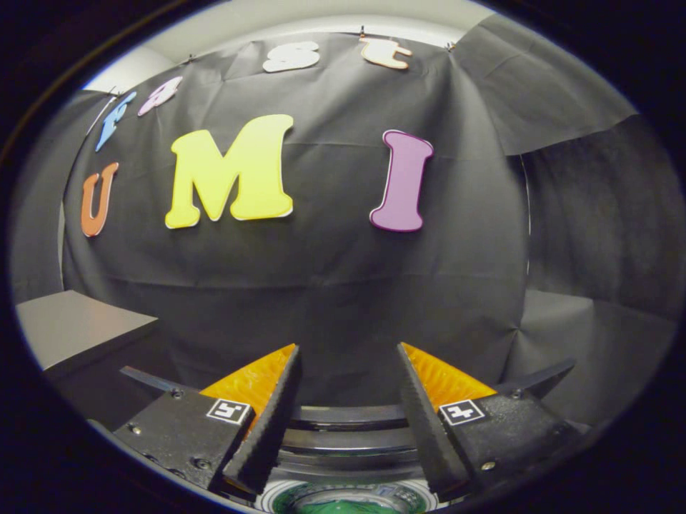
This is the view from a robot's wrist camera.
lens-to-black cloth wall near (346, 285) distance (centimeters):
54
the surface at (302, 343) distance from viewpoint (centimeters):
54
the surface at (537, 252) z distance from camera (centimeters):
44
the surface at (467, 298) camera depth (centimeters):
52
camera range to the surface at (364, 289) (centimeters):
55
